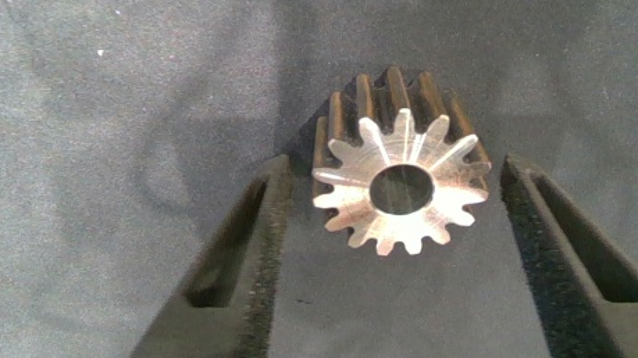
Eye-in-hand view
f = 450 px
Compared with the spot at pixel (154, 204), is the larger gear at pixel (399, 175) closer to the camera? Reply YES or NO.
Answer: YES.
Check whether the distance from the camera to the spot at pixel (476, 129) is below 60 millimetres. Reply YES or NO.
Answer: NO.
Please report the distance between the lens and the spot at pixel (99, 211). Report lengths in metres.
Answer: 0.147 metres.
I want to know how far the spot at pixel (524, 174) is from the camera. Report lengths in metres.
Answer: 0.108 metres.
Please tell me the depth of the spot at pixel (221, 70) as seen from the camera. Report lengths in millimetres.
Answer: 119 millimetres.
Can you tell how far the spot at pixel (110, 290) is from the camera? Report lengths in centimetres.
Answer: 16.8 centimetres.
